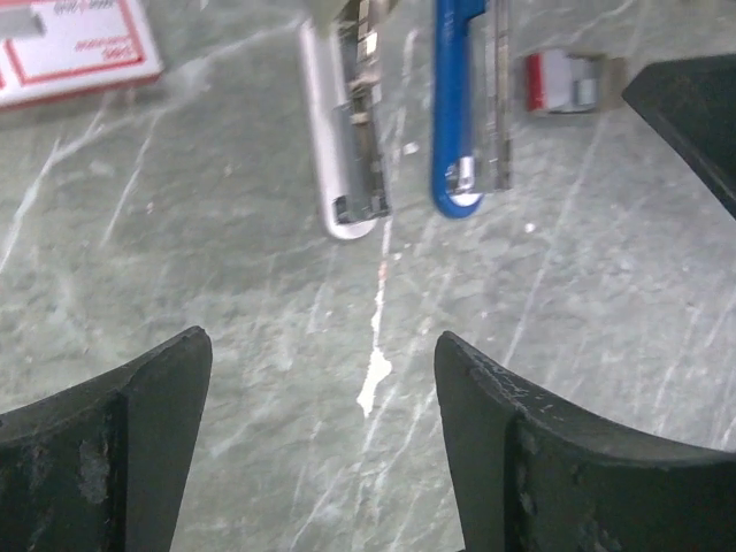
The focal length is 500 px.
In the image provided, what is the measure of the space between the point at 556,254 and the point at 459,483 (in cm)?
27.5

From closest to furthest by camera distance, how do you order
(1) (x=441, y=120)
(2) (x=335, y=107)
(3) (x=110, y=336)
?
(3) (x=110, y=336) → (2) (x=335, y=107) → (1) (x=441, y=120)

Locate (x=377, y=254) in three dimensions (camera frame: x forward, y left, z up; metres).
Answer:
(0.274, -0.005, 0.012)

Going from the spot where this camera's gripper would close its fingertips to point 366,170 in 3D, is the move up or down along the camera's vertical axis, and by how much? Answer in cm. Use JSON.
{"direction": "up", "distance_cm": 6.8}

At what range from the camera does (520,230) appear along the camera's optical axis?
336 mm

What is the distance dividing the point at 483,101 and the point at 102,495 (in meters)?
0.252

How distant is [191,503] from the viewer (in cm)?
22.9

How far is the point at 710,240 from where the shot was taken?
489 mm

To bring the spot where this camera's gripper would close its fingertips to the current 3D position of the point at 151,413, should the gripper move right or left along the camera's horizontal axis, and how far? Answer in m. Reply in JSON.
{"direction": "left", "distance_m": 0.031}

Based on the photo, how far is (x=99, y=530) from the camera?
0.259 ft

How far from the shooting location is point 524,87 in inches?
12.74

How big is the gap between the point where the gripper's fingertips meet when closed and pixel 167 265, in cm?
10.0

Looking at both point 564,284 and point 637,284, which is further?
point 637,284

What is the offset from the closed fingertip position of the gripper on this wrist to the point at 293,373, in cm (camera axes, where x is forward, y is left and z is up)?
(10.4, 2.4, -3.1)

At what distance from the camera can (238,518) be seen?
0.244 m

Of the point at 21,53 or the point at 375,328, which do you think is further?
the point at 375,328

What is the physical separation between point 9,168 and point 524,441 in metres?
0.197

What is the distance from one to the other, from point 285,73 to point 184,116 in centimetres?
5.4

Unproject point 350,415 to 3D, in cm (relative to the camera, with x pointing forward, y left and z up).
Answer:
(27.5, 1.0, -7.8)

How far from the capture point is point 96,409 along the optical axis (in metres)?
0.081

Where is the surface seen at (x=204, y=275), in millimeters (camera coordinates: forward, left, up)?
(222, 74, 0)

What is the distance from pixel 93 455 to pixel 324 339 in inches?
7.29

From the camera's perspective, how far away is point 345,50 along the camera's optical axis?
213 mm

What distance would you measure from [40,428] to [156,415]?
34mm

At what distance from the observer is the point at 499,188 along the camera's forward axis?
26.6cm

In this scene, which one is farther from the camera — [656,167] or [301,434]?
[656,167]

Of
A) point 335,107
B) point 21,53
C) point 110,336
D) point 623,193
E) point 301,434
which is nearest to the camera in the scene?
point 21,53
